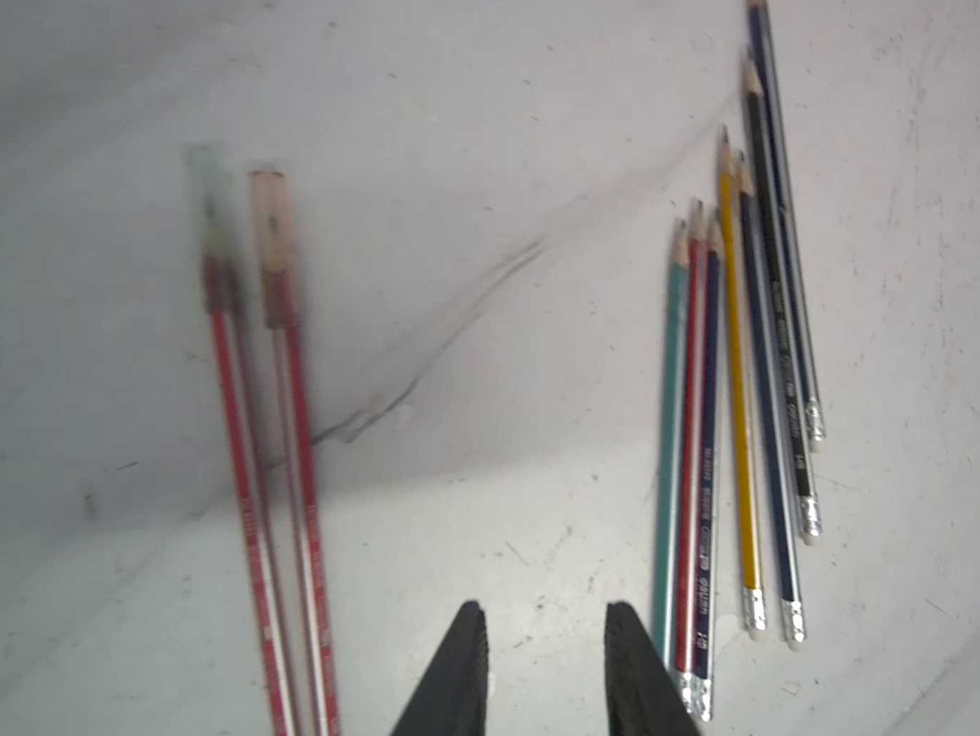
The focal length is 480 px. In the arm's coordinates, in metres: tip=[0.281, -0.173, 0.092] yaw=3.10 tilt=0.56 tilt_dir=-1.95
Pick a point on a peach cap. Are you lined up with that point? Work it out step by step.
Peach cap: at (269, 211)
Spot straight below the gripper: (508, 522)
Offset right in the picture ≈ -0.080 m
Offset up in the picture ≈ 0.101 m
Picture right, in the arm's axes = (cos(yaw), sin(yaw)) = (cos(3.10), sin(3.10)) = (-0.999, 0.042)
Picture up, in the arm's axes = (-sin(yaw), cos(yaw)) = (-0.042, -0.999)
Move = offset right × picture right + offset up × picture up = -0.080 × (-0.999, 0.042) + 0.101 × (-0.042, -0.999) = (0.076, -0.104) m
New position = tip + move = (0.281, -0.173) + (0.076, -0.104) = (0.357, -0.277) m
Length of the move = √(0.076² + (-0.104)²) = 0.129 m
Lined up (within 0.02 m)? 0.129 ≥ 0.02, so no
